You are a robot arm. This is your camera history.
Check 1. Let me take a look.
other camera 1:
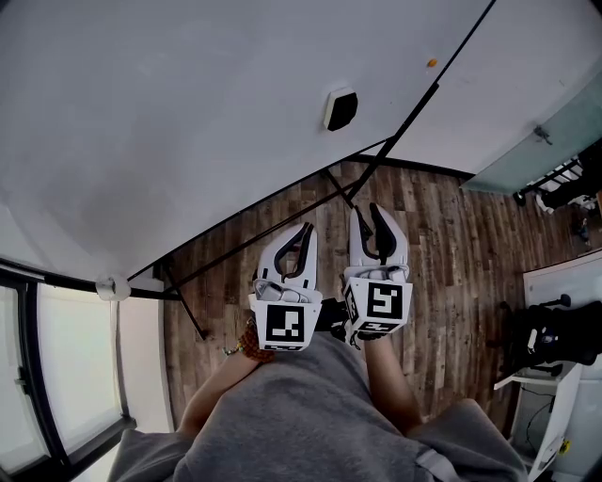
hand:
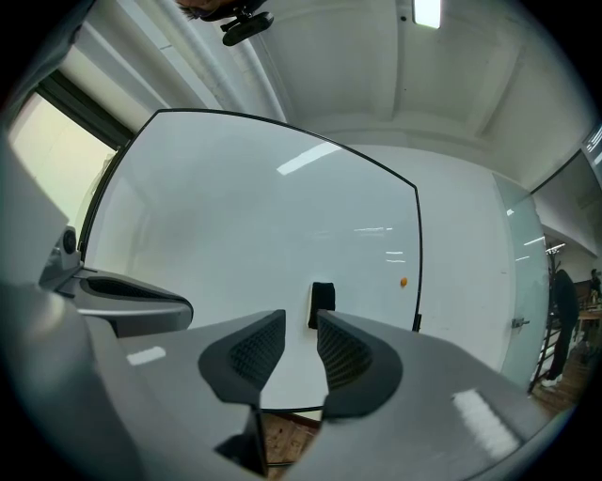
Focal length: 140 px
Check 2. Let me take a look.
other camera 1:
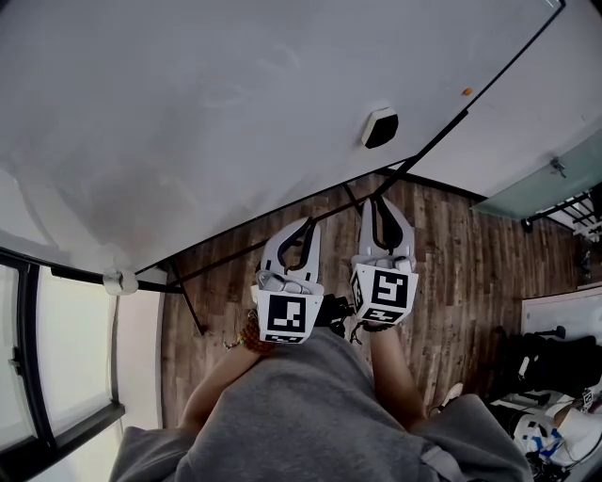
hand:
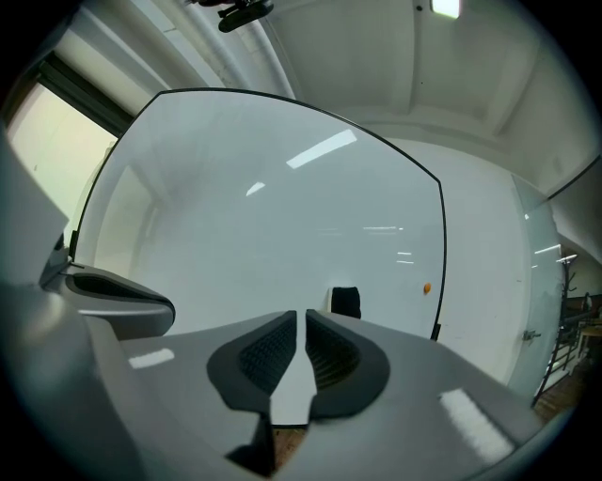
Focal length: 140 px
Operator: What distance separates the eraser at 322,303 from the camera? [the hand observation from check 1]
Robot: 30.8 cm
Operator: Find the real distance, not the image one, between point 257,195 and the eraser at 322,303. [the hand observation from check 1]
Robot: 31.1 cm
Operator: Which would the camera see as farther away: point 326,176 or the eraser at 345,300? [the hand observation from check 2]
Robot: Point 326,176
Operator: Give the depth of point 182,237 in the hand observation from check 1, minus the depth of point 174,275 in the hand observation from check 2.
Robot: 6.8 cm
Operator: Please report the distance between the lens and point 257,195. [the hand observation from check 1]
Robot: 35.0 cm
